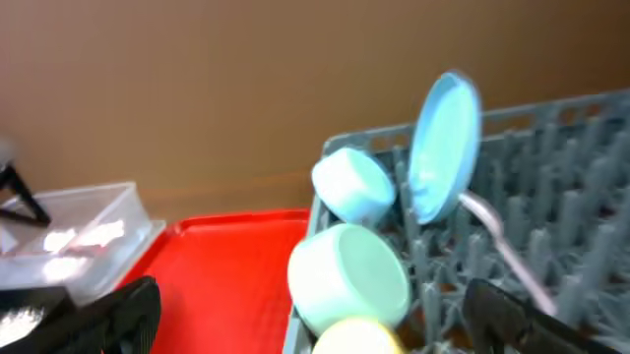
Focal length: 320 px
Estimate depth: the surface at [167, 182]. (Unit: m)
0.761 metres
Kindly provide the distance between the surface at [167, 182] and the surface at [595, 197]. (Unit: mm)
781 millimetres
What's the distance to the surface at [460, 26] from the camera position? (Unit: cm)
51.0 centimetres
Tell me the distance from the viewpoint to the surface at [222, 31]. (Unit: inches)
22.5 inches
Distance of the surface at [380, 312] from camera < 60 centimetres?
yep
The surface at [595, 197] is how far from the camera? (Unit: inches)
14.6 inches
